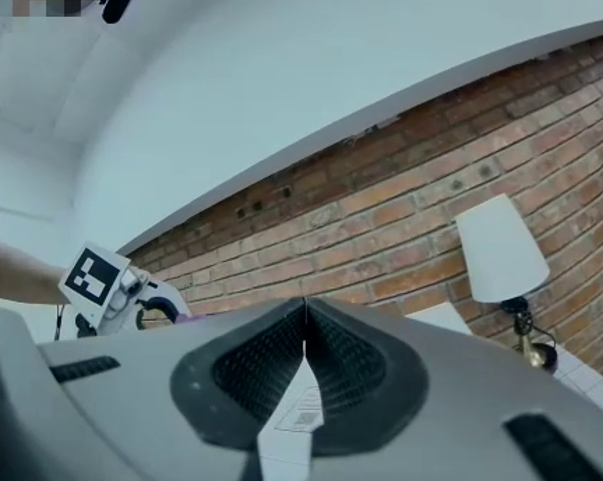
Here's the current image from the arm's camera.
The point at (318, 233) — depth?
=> 60.2 cm
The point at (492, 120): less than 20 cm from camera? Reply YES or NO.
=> NO
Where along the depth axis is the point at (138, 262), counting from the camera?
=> 106.8 cm
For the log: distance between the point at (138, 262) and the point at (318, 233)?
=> 110.6 cm
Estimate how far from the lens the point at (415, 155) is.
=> 48.3 cm
